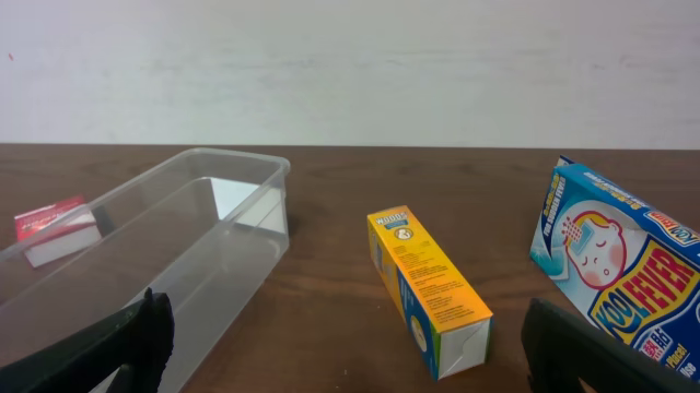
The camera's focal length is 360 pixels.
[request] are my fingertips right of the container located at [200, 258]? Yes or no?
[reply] yes
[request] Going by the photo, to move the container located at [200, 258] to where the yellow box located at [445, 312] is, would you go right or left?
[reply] right
